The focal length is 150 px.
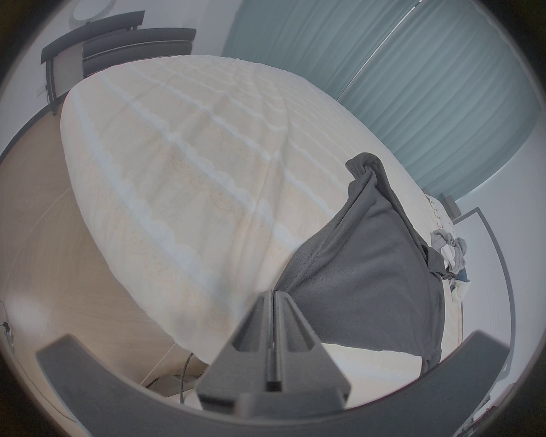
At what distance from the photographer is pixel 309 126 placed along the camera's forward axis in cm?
29.8

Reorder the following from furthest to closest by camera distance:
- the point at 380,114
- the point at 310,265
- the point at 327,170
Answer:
the point at 380,114 > the point at 327,170 > the point at 310,265

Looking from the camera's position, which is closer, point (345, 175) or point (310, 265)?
point (310, 265)

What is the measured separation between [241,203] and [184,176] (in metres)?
0.060

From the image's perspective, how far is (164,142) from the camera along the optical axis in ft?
0.414

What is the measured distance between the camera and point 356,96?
103.2 centimetres

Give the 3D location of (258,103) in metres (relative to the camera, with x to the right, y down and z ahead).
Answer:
(-0.028, -0.229, 0.249)

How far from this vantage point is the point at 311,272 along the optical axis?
126mm

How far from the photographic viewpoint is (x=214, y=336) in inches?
3.33

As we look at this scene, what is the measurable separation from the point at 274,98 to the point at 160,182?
0.348 m

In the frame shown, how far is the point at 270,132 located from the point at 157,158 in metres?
0.163

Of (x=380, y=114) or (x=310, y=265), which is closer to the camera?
(x=310, y=265)

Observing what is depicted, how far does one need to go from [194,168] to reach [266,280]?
12.2cm

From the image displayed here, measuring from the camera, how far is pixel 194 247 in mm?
102

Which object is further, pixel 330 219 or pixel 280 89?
pixel 280 89

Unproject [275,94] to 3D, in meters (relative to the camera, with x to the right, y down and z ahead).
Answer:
(0.008, -0.334, 0.326)

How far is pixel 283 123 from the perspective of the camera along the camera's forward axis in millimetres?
245

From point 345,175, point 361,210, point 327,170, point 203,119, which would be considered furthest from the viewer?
point 345,175

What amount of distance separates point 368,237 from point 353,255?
0.183 ft

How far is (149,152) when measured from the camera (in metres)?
0.114

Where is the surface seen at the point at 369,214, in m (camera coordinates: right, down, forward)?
(0.164, -0.006, 0.223)

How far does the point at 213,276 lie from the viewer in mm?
100

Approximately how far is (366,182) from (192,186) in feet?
0.928
